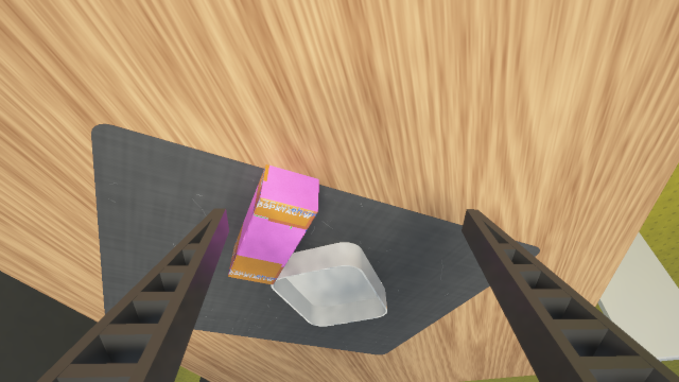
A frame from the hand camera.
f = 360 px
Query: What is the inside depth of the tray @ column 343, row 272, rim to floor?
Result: 19mm.
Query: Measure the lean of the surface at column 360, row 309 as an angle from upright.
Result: 0 degrees.
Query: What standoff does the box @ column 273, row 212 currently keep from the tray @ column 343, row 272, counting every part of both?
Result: 4mm.
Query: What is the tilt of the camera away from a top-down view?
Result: 48 degrees.
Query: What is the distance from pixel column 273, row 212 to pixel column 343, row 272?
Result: 124mm.
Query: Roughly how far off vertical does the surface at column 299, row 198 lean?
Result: 0 degrees.
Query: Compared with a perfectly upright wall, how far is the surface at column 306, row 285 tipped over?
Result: 90 degrees.
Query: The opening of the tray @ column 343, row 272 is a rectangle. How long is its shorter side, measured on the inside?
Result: 73mm.
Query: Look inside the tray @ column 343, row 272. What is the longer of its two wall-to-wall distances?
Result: 96mm.
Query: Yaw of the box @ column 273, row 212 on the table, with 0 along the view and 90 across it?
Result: 24 degrees.
